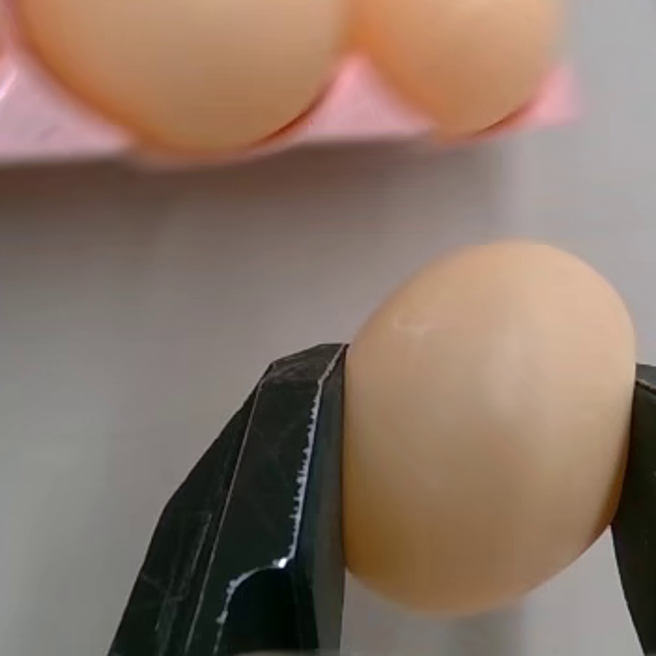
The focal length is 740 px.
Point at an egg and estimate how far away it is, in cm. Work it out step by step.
Location: (484, 417)
Edge pixels: (347, 423), (627, 432)
Apparent span = sqrt((627 - 347)^2 + (432 - 423)^2) = 280 px
True span: about 3.1 cm
Distance = focal length * true span / apparent span = 740 * 3.1 / 280 = 8.2 cm
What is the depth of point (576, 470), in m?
0.079
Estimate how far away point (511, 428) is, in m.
0.078
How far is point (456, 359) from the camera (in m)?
0.080
